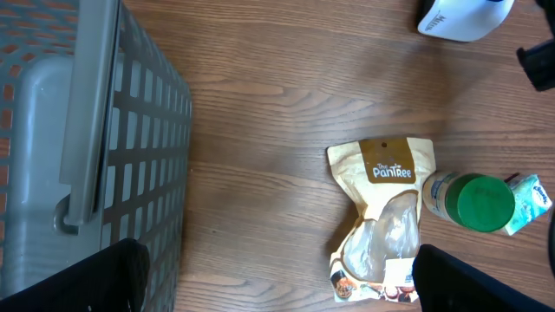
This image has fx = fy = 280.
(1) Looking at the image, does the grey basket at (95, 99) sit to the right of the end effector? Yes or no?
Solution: No
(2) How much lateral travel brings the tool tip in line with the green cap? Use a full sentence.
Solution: Lining my fingers up with the green cap takes a sideways move of 9 in to the right.
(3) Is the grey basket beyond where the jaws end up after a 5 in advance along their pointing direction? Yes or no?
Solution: No
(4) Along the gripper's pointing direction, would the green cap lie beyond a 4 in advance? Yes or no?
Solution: Yes
